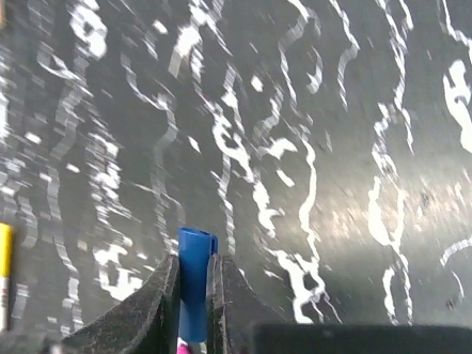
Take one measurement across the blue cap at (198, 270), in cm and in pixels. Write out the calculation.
Real size ≈ 3.9 cm
Endpoints: (198, 230), (198, 342)
Size in the image = 342 − 230 = 112 px
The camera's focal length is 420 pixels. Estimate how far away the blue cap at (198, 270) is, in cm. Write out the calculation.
Depth = focal length × real size / size in the image = 420 × 3.9 / 112 = 14.6 cm
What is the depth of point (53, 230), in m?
0.33
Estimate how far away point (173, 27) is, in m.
0.31
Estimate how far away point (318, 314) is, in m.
0.26
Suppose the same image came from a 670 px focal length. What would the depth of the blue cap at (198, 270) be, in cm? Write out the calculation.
Depth = focal length × real size / size in the image = 670 × 3.9 / 112 = 23.3 cm
